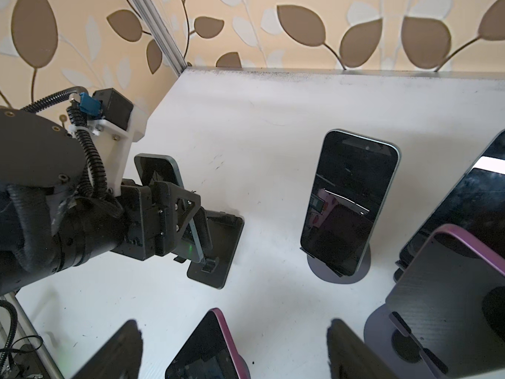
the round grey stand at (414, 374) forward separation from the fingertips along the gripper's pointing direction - 0.094 m
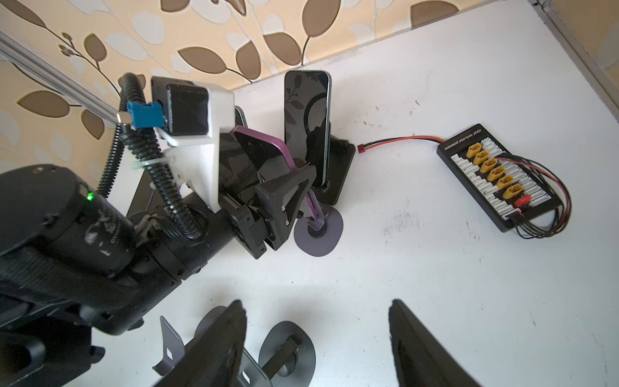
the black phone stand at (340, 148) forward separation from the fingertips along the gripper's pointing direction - 0.325 m
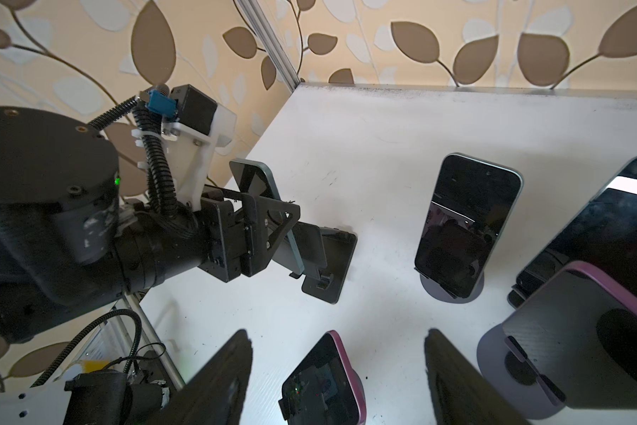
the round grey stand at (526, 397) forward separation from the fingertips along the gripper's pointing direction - 0.081 m
